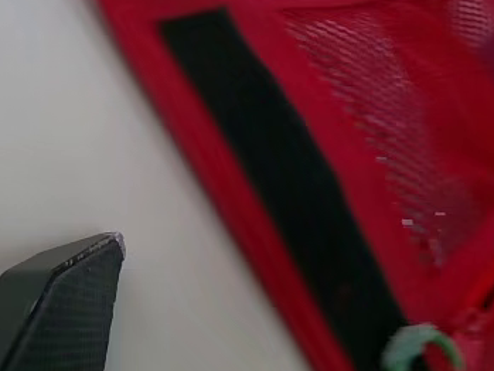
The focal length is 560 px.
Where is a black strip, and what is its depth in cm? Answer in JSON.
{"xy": [286, 169], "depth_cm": 12.2}
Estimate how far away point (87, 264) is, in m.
0.084
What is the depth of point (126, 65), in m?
0.120
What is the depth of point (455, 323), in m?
0.140
